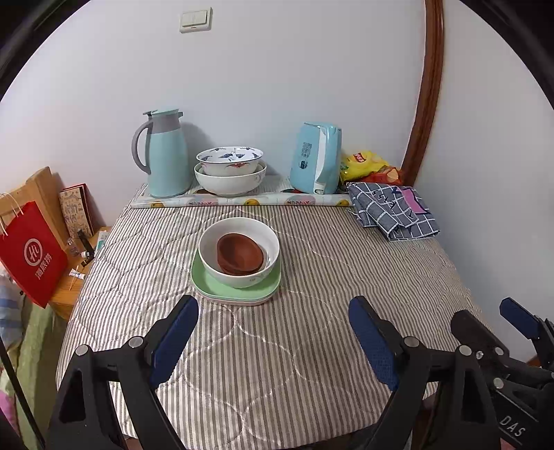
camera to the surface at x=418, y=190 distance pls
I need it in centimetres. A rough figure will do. Around 69 cm
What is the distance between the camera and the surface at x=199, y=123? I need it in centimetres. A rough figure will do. Around 54 cm
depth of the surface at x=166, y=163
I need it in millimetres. Around 473 mm
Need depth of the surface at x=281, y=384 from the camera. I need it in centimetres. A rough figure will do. Around 23 cm
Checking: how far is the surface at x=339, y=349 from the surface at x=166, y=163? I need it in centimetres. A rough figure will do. Around 56 cm
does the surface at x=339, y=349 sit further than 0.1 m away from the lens Yes
